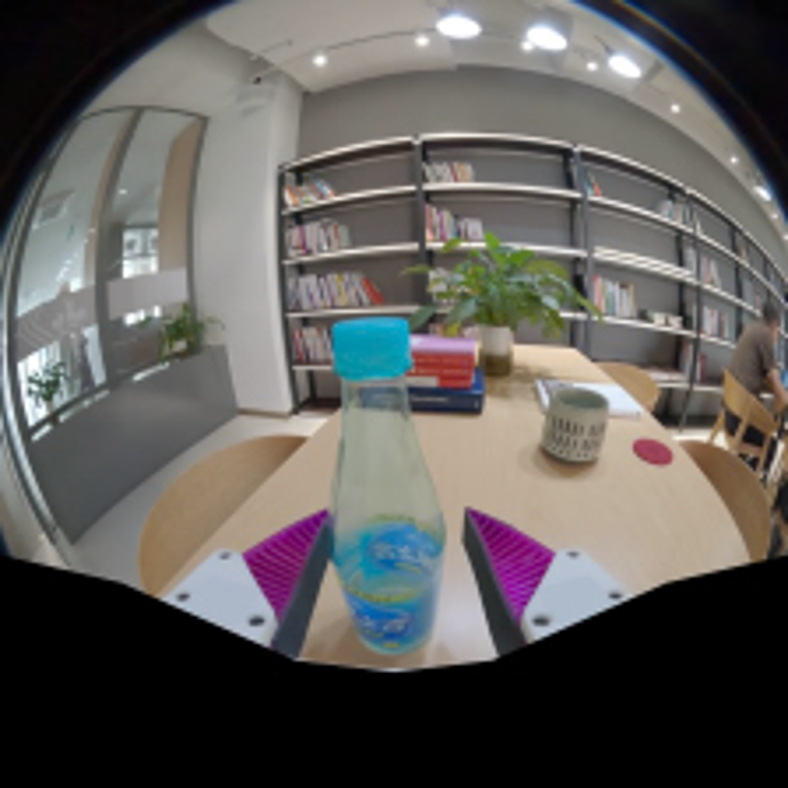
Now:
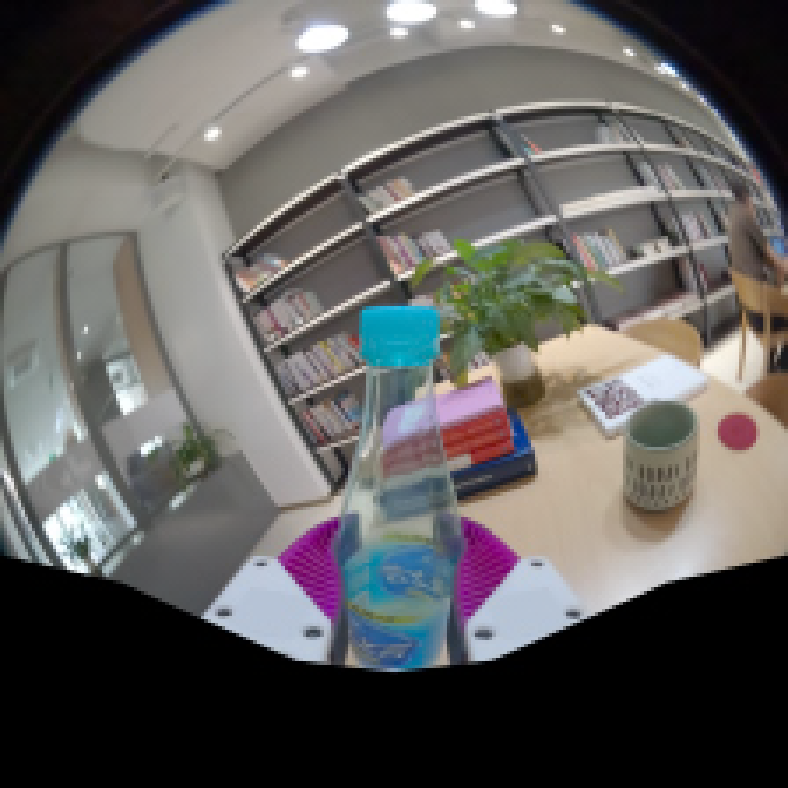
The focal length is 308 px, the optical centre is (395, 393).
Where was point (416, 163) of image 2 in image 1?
[487, 158]
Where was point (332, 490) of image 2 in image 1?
[293, 409]
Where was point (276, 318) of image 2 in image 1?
[305, 238]
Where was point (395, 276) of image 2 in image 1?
[426, 242]
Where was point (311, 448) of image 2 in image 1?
[290, 364]
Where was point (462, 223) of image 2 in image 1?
[502, 223]
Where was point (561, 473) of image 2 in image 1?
[498, 418]
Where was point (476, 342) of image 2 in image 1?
[472, 309]
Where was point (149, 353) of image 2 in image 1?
[175, 229]
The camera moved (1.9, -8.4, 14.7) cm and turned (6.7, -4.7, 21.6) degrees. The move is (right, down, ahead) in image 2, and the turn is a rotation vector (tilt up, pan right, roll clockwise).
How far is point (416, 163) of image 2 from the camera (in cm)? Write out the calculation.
Match in image 1: (487, 158)
Lens distortion: too large to triangulate
Estimated depth ≈ 167.4 cm
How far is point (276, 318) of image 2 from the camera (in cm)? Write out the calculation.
Match in image 1: (305, 238)
Lens distortion: too large to triangulate
Estimated depth ≈ 205.5 cm
